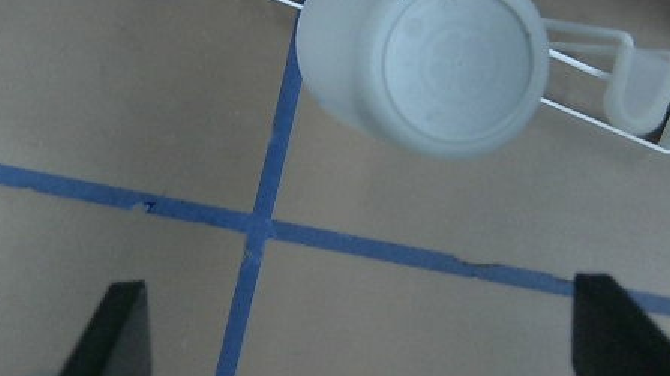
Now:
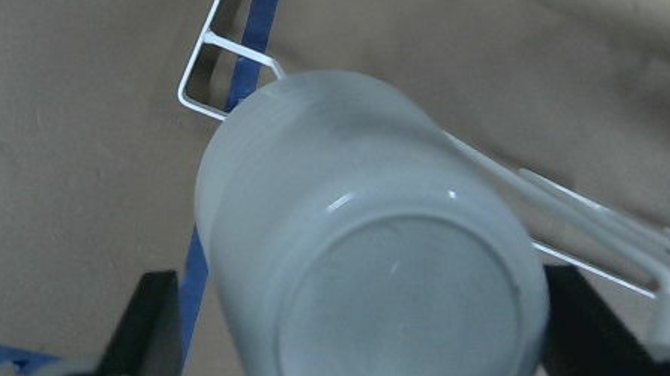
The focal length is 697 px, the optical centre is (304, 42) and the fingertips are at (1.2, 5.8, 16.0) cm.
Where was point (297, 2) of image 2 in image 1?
out of view
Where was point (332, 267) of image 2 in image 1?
[417, 21]
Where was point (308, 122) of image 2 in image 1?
out of view
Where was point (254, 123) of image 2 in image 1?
out of view
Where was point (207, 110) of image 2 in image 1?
[288, 1]
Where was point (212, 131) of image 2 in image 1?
[291, 17]
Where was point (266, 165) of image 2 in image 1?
out of view
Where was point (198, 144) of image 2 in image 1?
[280, 29]
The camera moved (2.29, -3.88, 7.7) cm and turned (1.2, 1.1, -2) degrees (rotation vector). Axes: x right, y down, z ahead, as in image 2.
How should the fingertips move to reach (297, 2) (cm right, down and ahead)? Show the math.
In image 1: out of view, so can't triangulate
Depth ≈ 27.4 cm
Right of the camera = (x - centre x) * depth / focal length = (297 - 304) * 27.4 / 697 = -0.3 cm
Down from the camera = (y - centre y) * depth / focal length = (2 - 42) * 27.4 / 697 = -1.6 cm
From the fingertips = (right, down, depth) - fingertips = (-0.3, -1.6, 27.4) - (1.2, 5.8, 16.0) = (-1.5, -7.4, 11.4) cm
Would the fingertips close on that exact spot? no
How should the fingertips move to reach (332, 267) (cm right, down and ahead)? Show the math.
In image 1: (417, 21)
Lens distortion: small
Without the rotation = (417, 21) rotated by (-1.2, -1.1, 2) degrees = (404, 39)
Shift in y = 39 - 267 = -228 px
Pixels from centre = 39 - 42 = -3 px
Depth = (focal length * move down - pixels from centre * move ahead) / shift = (697 * (-3.88) - (-3) * 7.7) / (-228) = (-2704.36 - (-23.1)) / (-228) = -2681.26 / (-228) = 11.8 cm
Right of the camera = (x - centre x) * depth / focal length = (332 - 304) * 11.8 / 697 = 0.5 cm
Down from the camera = (y - centre y) * depth / focal length = (267 - 42) * 11.8 / 697 = 3.8 cm
From the fingertips = (right, down, depth) - fingertips = (0.5, 3.8, 11.8) - (1.2, 5.8, 16.0) = (-0.7, -2.0, -4.2) cm
Would the fingertips close on that exact spot? no
